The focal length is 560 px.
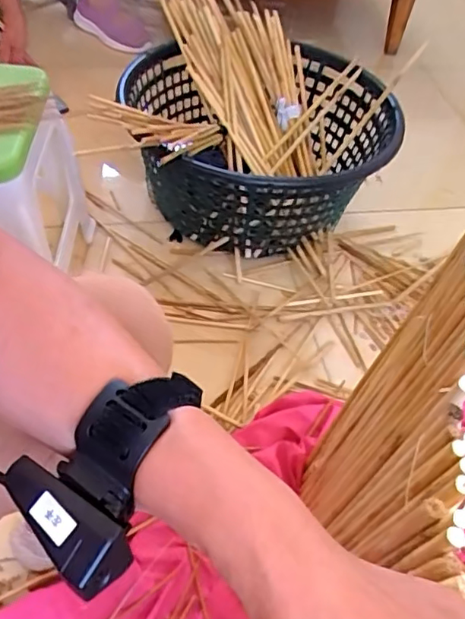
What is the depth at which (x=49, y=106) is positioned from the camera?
2.459 feet

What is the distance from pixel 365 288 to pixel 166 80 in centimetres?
57.2

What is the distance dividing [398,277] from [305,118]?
37.0cm

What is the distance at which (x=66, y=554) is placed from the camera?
24.1 centimetres

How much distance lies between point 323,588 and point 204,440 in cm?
7.6

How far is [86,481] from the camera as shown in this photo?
25.9 centimetres

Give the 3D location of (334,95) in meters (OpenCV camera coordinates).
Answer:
(0.208, -0.438, 1.154)

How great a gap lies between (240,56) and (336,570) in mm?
1109

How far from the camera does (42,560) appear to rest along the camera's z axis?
661 millimetres

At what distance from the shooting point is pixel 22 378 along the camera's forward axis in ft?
0.884

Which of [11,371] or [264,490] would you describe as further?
[11,371]

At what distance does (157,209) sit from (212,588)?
0.696 metres

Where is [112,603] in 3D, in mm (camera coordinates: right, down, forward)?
(-140, 342, 648)

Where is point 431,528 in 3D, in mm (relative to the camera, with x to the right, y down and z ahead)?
(104, 115, 297)

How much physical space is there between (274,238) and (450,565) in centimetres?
78.8

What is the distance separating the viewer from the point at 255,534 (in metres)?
0.220

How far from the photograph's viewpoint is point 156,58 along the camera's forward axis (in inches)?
41.84

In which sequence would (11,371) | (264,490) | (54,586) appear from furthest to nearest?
(54,586)
(11,371)
(264,490)

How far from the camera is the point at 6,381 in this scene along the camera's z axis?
0.895ft

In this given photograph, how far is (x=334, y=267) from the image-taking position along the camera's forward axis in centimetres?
112.0

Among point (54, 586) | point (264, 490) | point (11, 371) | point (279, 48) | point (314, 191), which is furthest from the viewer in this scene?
point (279, 48)

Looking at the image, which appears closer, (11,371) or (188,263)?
(11,371)

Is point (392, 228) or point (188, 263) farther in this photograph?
point (392, 228)
